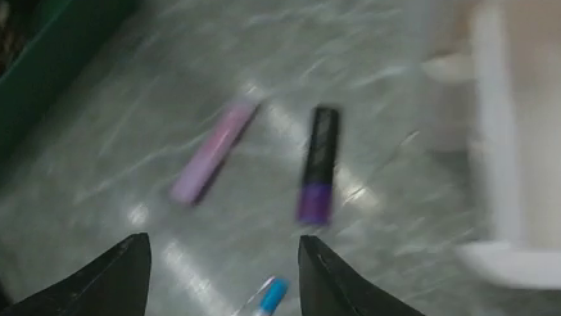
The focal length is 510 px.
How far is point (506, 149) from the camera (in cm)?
19.6
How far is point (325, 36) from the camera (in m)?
0.466
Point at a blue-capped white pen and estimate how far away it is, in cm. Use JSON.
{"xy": [276, 289], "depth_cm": 43.1}
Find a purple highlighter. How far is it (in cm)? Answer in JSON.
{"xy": [213, 150], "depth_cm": 47.1}
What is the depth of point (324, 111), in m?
0.442
